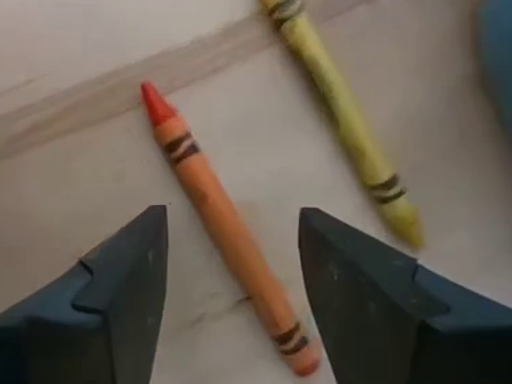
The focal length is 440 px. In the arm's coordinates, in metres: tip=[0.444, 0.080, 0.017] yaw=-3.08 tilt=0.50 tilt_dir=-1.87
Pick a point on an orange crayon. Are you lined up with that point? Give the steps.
Orange crayon: at (205, 189)
Going straight down, the gripper lands at: (221, 223)
Error right in the image: about -0.004 m
Error up in the image: about 0.010 m
Image right, in the arm's axes = (cos(yaw), sin(yaw)) = (cos(-3.08), sin(-3.08)) = (-0.998, -0.062)
Image up, in the arm's axes = (-sin(yaw), cos(yaw)) = (0.062, -0.998)
Move = error right * image right + error up * image up = -0.004 * (-0.998, -0.062) + 0.010 * (0.062, -0.998) = (0.005, -0.010) m
Goal = tip + move = (0.444, 0.080) + (0.005, -0.010) = (0.449, 0.070) m
Length of the move = sqrt(0.005^2 + (-0.010)^2) = 0.011 m
Lined up (within 0.02 m)? 0.011 < 0.02, so yes
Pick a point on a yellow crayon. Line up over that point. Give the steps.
Yellow crayon: at (339, 114)
Going straight down, the gripper lands at: (221, 223)
Error right in the image: about 0.037 m
Error up in the image: about 0.033 m
Image right, in the arm's axes = (cos(yaw), sin(yaw)) = (cos(-3.08), sin(-3.08)) = (-0.998, -0.062)
Image up, in the arm's axes = (-sin(yaw), cos(yaw)) = (0.062, -0.998)
Move = error right * image right + error up * image up = 0.037 * (-0.998, -0.062) + 0.033 * (0.062, -0.998) = (-0.035, -0.035) m
Goal = tip + move = (0.444, 0.080) + (-0.035, -0.035) = (0.409, 0.045) m
Length of the move = sqrt((-0.035)^2 + (-0.035)^2) = 0.049 m
Lined up already (within 0.02 m)? 0.049 >= 0.02, so no
